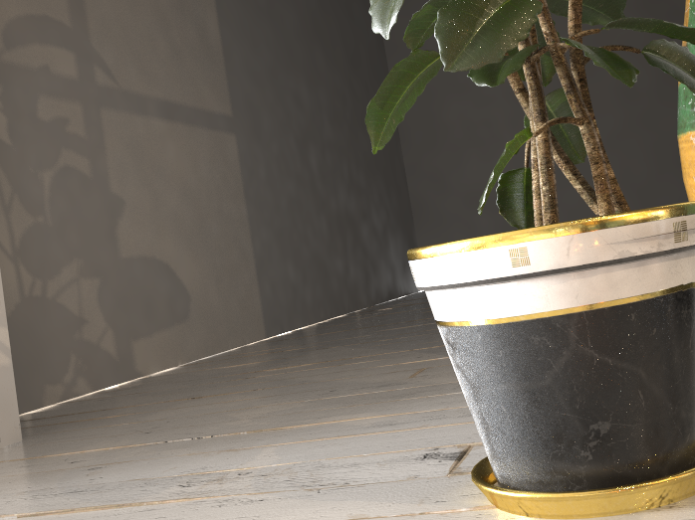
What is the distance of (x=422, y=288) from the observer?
99 cm

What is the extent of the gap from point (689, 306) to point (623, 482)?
19 cm

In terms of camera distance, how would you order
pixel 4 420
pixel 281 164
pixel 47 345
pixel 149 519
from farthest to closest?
pixel 281 164 → pixel 47 345 → pixel 4 420 → pixel 149 519

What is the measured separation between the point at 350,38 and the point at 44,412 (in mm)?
4621

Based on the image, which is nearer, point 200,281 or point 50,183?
point 50,183

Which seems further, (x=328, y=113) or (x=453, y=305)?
(x=328, y=113)

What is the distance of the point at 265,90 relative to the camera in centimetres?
510

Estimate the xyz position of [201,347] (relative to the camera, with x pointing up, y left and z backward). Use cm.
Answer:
(-38, 64, -401)

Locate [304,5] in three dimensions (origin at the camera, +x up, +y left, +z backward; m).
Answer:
(1.74, 0.30, -5.93)

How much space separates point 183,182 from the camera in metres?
4.07

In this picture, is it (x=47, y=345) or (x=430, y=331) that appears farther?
(x=430, y=331)

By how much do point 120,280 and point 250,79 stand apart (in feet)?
5.96

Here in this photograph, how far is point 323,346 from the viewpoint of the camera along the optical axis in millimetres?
3543

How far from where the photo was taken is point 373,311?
5.56m

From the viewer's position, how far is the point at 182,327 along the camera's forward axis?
3887 mm

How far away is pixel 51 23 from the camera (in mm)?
3323

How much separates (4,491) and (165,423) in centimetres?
55

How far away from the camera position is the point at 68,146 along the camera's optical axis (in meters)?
3.32

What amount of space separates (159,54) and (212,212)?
78 cm

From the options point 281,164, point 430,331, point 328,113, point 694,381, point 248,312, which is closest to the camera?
point 694,381

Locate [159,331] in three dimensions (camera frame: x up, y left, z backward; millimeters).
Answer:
(-290, 767, -3718)

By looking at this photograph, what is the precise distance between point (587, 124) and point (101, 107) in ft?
9.56

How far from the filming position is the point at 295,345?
3845mm
